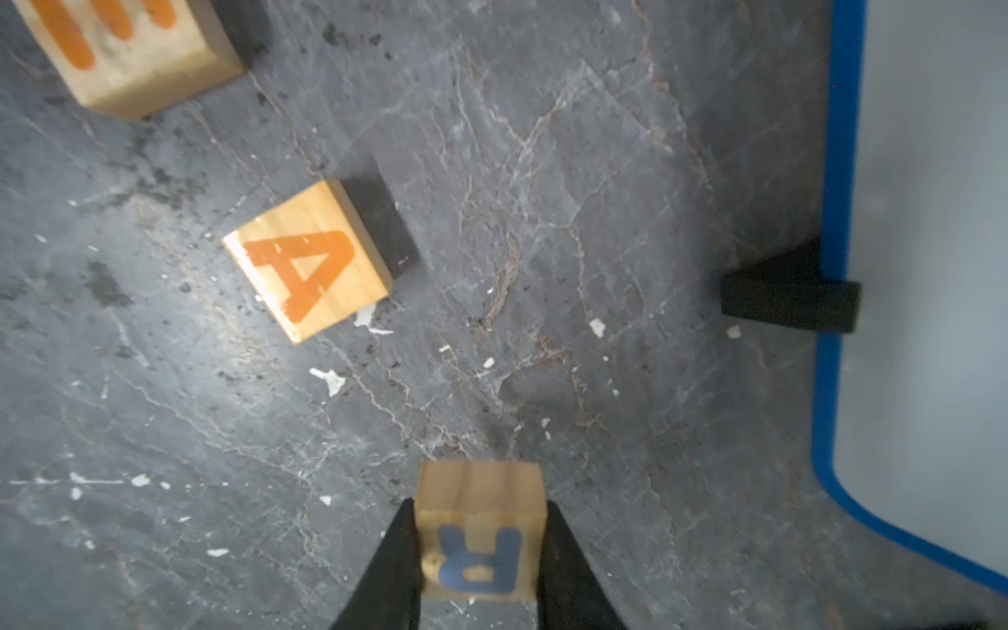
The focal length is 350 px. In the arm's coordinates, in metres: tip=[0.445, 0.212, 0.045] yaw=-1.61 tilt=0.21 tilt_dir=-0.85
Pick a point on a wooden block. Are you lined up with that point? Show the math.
Wooden block: at (481, 502)
Spot straight below the gripper: (487, 516)
Error right in the picture ≈ -0.004 m
Error up in the picture ≈ 0.016 m
Picture right, in the arm's axes = (cos(yaw), sin(yaw)) = (cos(-1.61), sin(-1.61)) = (-0.039, -0.999)
Picture up, in the arm's axes = (-sin(yaw), cos(yaw)) = (0.999, -0.039)
Move = error right × picture right + error up × picture up = -0.004 × (-0.039, -0.999) + 0.016 × (0.999, -0.039) = (0.016, 0.003) m
Goal = tip + move = (0.445, 0.212) + (0.016, 0.003) = (0.461, 0.215) m
Distance to move = √(0.016² + 0.003²) = 0.016 m
Lined up (within 0.02 m)? 0.016 < 0.02, so yes
